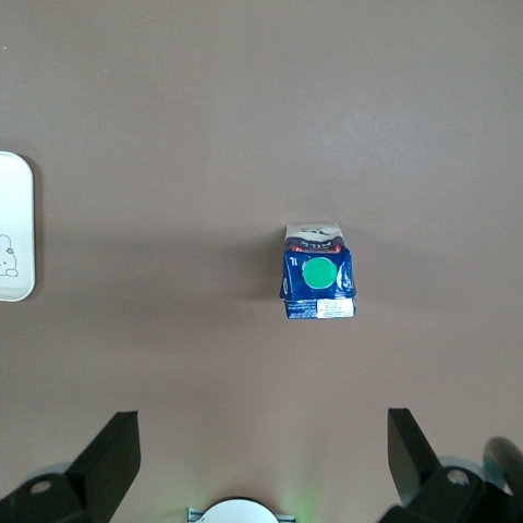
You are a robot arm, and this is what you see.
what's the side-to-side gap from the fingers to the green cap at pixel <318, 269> I'd say 1.7 in right.
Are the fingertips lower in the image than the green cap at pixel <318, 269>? Yes.
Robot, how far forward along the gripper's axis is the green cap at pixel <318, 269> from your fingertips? Something like 11.9 in.
